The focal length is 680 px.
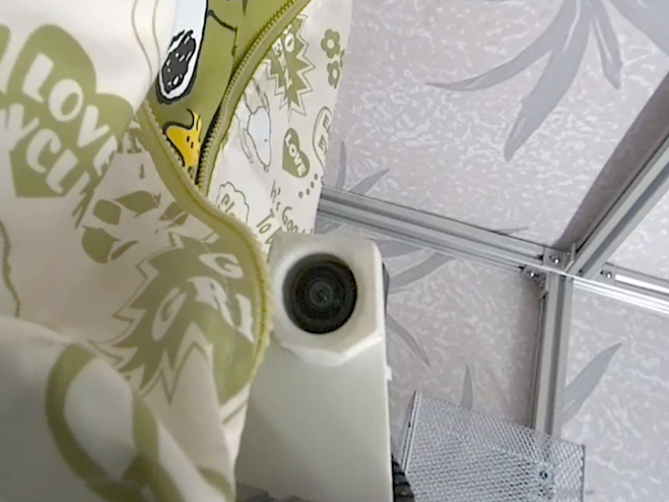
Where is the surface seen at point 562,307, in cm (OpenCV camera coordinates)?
(28.4, 6.5, 98.2)

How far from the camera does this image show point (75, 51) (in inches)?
4.79

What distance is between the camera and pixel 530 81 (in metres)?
0.796

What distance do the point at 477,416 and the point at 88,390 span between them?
2.525 feet

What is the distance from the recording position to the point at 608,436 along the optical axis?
3.099 ft

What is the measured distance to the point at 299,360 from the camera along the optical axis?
20.1cm

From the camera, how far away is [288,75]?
1.389ft

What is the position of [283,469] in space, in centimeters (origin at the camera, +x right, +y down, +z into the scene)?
(-1.6, 5.9, 20.2)

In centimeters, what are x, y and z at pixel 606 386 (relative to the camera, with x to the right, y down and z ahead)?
(33.1, 15.8, 97.4)

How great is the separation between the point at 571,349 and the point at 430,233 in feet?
0.734

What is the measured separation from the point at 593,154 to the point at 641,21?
0.184 metres

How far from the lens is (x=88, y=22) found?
0.123 m

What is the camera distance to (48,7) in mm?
113

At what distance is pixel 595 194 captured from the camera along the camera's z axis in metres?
0.919

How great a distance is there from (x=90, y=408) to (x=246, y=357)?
0.035m

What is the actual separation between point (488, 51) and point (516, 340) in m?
0.380

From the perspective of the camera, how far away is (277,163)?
410 mm
